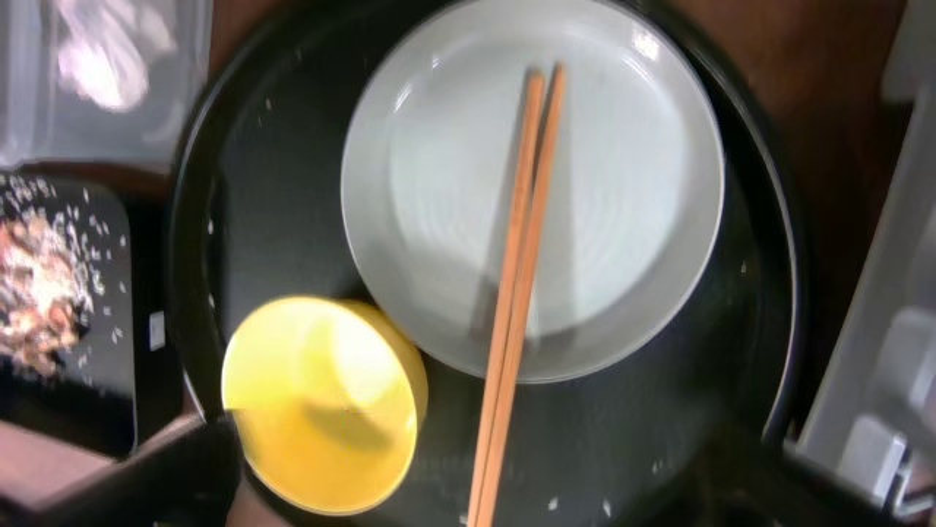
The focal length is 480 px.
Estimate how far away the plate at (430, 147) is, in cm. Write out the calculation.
Real size: about 18.7 cm
Opposite edges: (342, 191), (723, 191)
Apparent size = 723 - 342 = 381 px
Distance from the camera = focal length * real size / apparent size = 480 * 18.7 / 381 = 23.6 cm
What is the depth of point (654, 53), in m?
0.21
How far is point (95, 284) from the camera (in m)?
0.35
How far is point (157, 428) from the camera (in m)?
0.32
